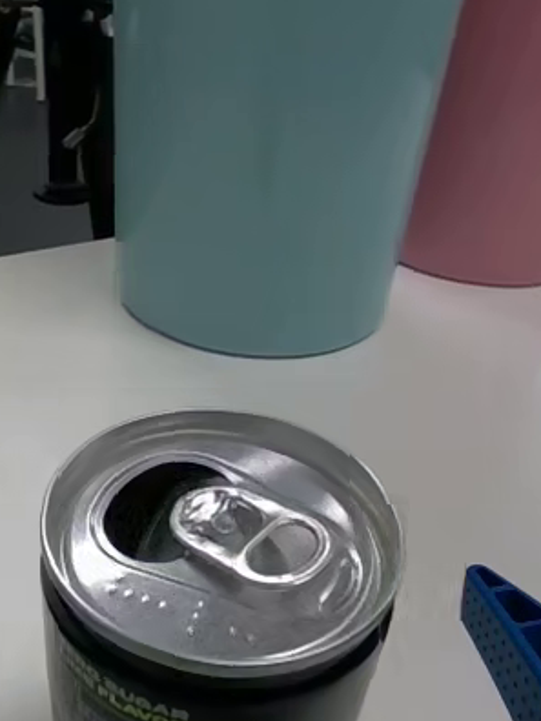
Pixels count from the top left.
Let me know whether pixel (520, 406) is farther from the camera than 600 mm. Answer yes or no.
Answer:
No
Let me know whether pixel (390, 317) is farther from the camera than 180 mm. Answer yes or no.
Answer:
Yes
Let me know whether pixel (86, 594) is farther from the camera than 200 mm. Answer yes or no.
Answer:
No
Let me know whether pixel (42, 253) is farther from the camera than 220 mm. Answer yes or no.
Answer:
Yes
